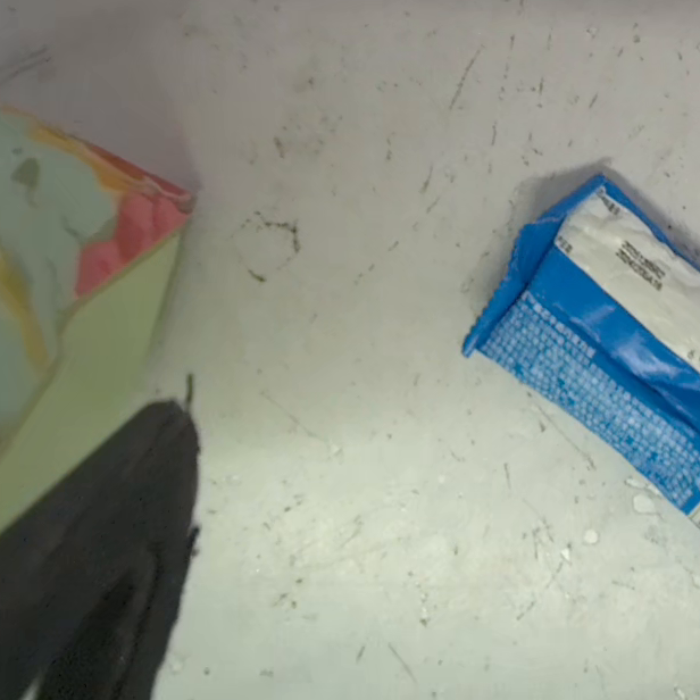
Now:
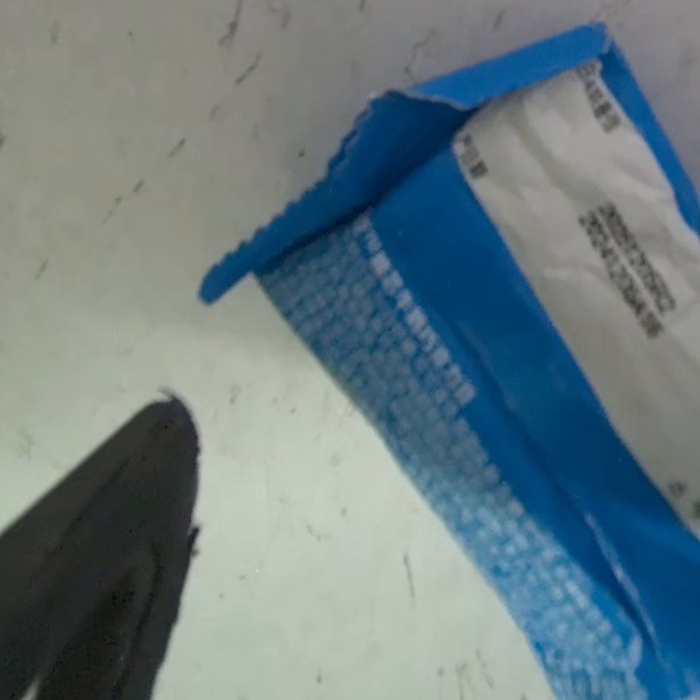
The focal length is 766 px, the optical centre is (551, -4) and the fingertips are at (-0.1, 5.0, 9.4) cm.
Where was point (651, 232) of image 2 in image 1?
[646, 248]
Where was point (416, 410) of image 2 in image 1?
[571, 371]
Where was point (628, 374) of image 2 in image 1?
[651, 309]
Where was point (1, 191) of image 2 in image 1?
[295, 275]
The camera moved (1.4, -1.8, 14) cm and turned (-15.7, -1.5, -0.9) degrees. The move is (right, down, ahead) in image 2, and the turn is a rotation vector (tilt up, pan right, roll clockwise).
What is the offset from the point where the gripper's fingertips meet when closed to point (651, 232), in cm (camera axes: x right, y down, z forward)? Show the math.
In image 1: (646, 248)
Lens distortion: small, but non-square pixels can throw off triangulation
Depth ≈ 9.4 cm
Right of the camera ≈ 1.2 cm
Down from the camera ≈ 2.7 cm
From the fingertips = (right, down, depth) - fingertips = (1.2, 2.7, 9.4) - (-0.1, 5.0, 9.4) = (1.3, -2.3, 0.0) cm
Between the fingers? no
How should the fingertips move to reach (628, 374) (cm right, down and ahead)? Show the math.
In image 1: (651, 309)
Lens distortion: small, but non-square pixels can throw off triangulation
Depth ≈ 9.3 cm
Right of the camera ≈ 0.9 cm
Down from the camera ≈ 4.3 cm
From the fingertips = (right, down, depth) - fingertips = (0.9, 4.3, 9.3) - (-0.1, 5.0, 9.4) = (1.0, -0.7, -0.1) cm
Between the fingers? yes
